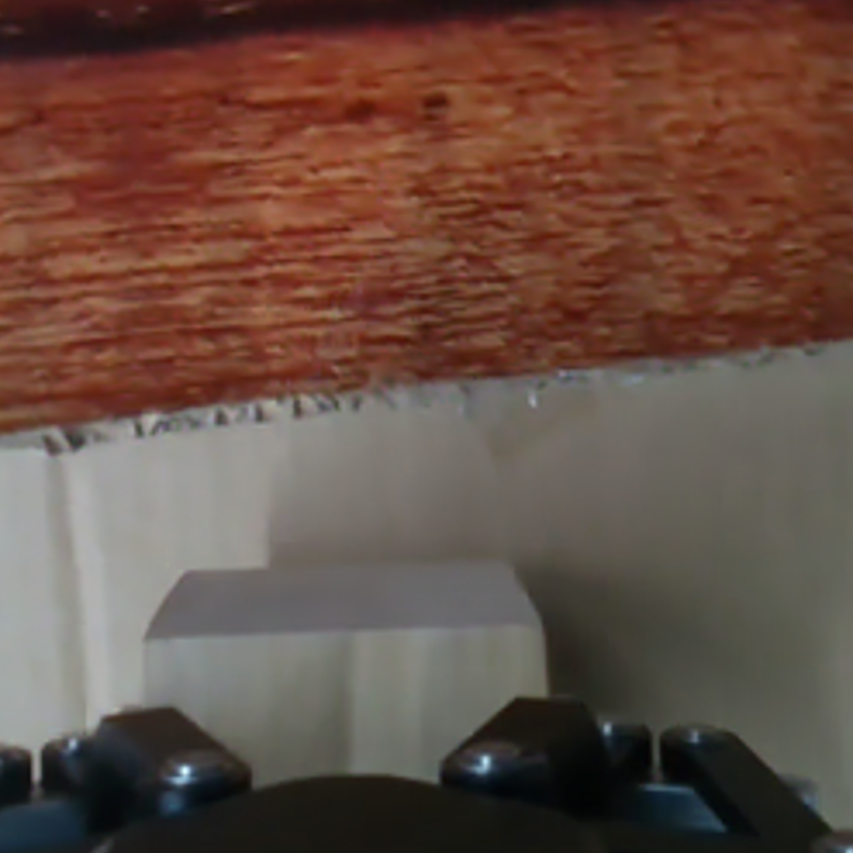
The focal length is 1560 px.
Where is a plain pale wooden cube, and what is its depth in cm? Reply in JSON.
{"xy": [343, 668], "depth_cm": 20.6}
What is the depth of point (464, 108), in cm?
30.2
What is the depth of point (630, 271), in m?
0.302
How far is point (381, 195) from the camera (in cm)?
30.3
